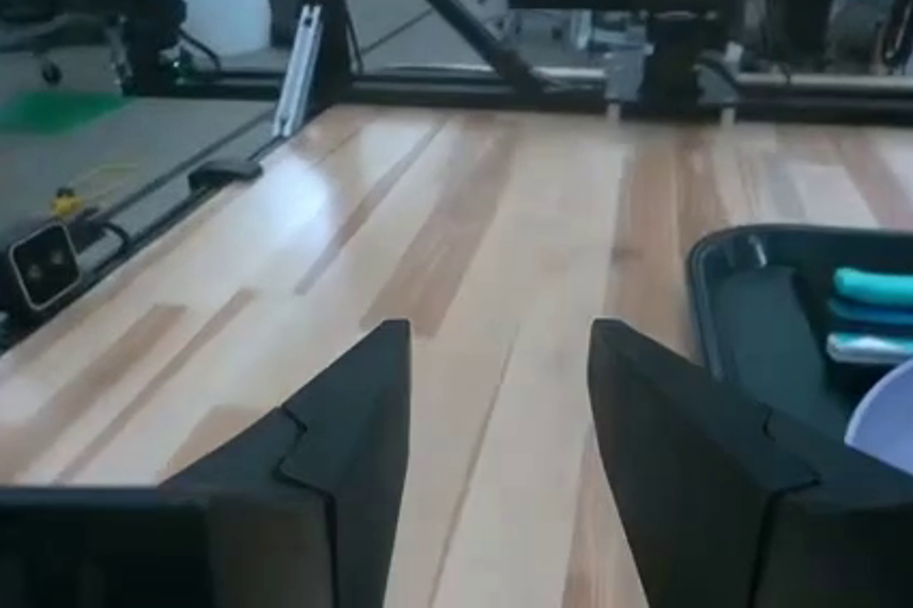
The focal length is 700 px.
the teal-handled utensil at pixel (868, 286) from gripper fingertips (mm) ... 354
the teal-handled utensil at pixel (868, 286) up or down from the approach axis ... down
